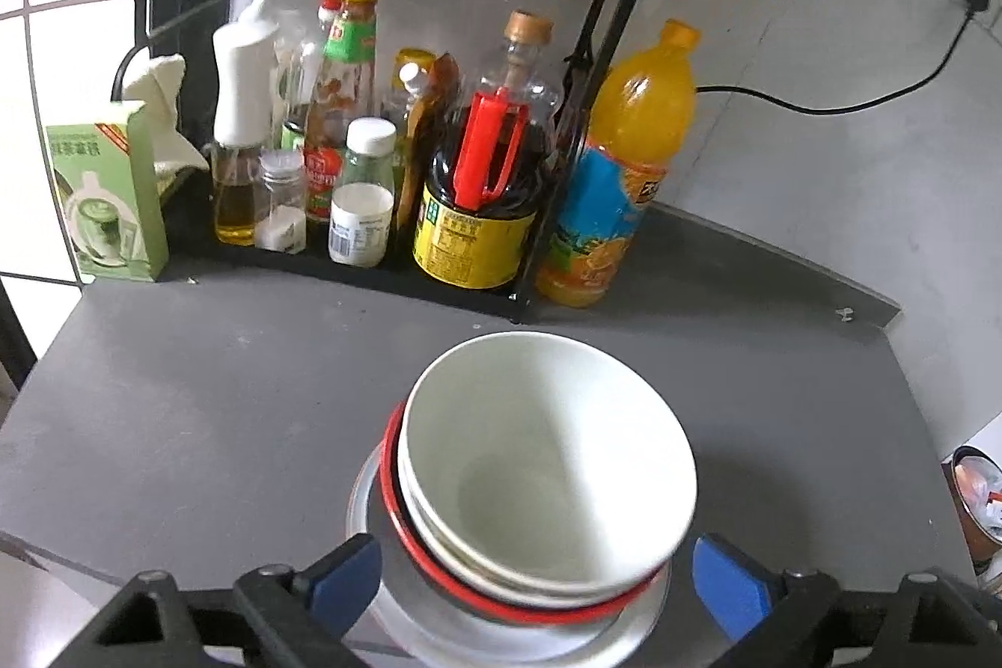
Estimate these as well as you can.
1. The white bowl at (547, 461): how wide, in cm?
15.5 cm or so.
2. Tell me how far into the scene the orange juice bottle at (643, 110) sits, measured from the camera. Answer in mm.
Looks like 385 mm.
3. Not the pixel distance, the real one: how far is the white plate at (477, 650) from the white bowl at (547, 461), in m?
Close to 0.126 m.
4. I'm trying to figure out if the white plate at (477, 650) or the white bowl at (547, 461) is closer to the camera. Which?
It looks like the white plate is nearer.
